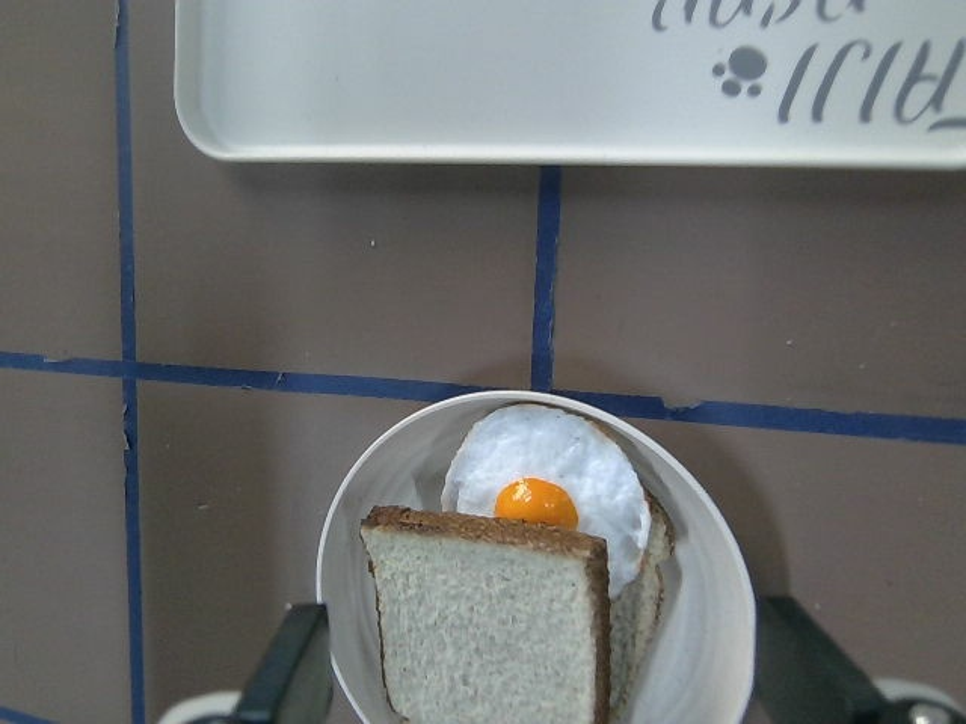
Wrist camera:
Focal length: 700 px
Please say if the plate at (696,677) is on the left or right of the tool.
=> Right
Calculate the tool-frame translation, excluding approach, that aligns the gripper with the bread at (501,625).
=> 0.6 centimetres left, 6.9 centimetres down
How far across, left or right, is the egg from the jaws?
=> 1.0 centimetres right
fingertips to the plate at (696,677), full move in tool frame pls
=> 7.8 centimetres right, 9.4 centimetres down, 13.2 centimetres forward
